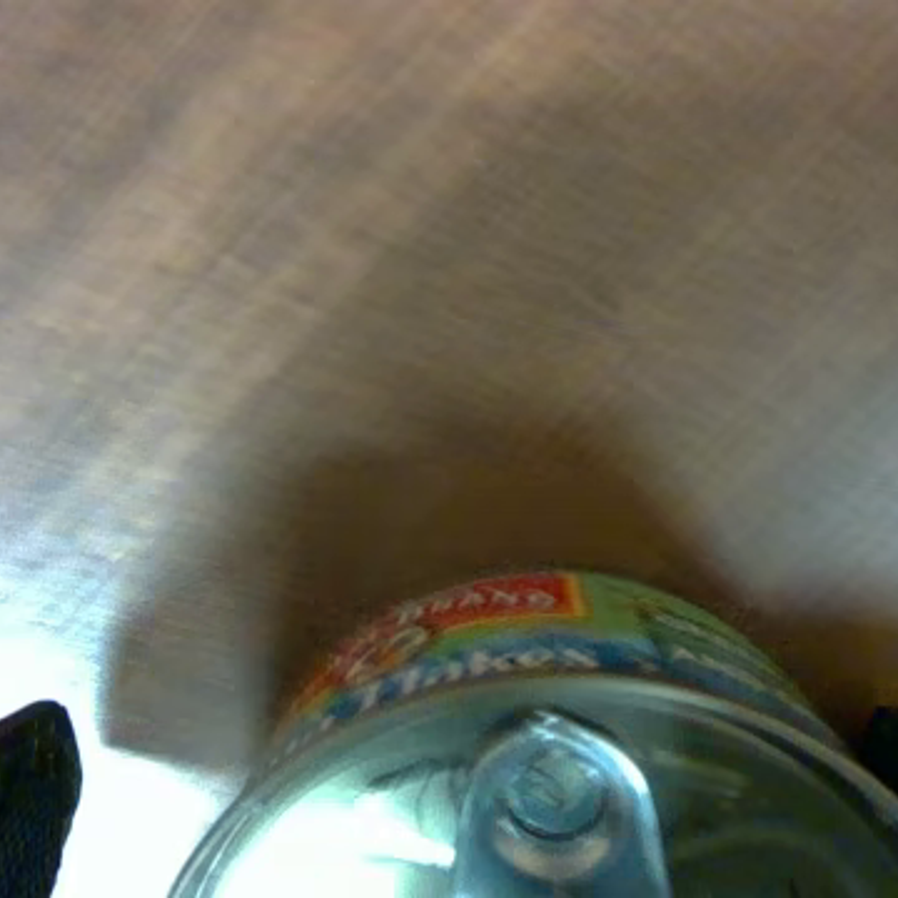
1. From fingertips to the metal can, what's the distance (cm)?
2.7 centimeters.
